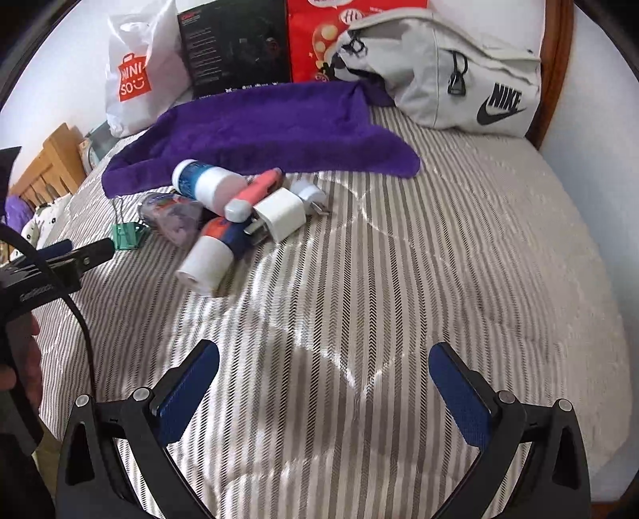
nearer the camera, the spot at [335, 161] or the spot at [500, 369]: spot at [500, 369]
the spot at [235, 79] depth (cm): 34.3
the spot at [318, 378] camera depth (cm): 12.9
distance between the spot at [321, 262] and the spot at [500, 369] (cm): 14.5
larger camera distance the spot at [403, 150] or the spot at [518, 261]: spot at [403, 150]
